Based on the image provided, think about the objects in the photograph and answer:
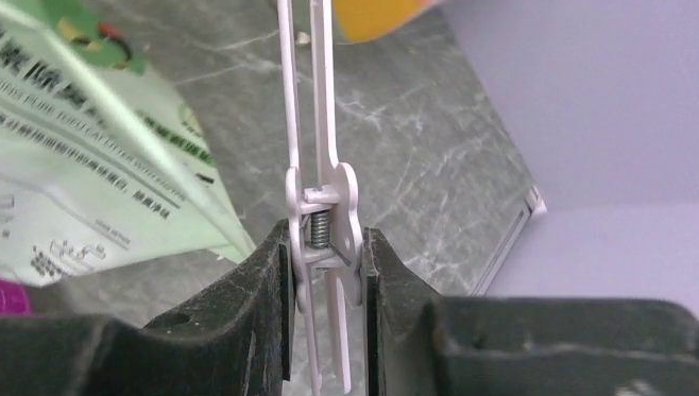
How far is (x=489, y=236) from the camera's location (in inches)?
24.60

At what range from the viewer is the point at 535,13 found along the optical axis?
1.738ft

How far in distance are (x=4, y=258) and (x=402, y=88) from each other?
0.427 m

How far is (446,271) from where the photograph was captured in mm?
571

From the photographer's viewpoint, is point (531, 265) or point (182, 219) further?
point (531, 265)

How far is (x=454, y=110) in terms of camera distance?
0.603 meters

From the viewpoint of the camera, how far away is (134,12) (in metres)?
0.376

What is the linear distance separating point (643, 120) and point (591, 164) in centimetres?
9.8

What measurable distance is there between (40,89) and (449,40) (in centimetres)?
51.9

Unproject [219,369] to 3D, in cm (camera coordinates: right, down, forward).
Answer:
(-1.8, 2.4, 6.6)

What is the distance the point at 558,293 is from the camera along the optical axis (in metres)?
0.581

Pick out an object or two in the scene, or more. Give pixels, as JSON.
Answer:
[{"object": "white spring clip", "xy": [317, 85]}]

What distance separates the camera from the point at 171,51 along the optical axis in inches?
15.45

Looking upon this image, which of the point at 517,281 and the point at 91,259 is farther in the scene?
the point at 517,281

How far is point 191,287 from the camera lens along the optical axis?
390 millimetres

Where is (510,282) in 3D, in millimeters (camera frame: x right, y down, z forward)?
(224, 118, 644)

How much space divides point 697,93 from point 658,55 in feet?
0.193

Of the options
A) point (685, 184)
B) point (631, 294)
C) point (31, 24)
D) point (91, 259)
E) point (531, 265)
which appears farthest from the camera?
point (531, 265)
